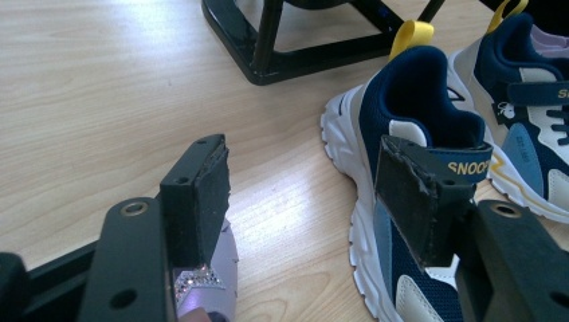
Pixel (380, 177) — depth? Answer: Roughly 11.1cm.
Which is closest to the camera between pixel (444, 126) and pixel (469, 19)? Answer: Pixel (444, 126) is closer to the camera.
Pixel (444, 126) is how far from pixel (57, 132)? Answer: Straight line: 29.0cm.
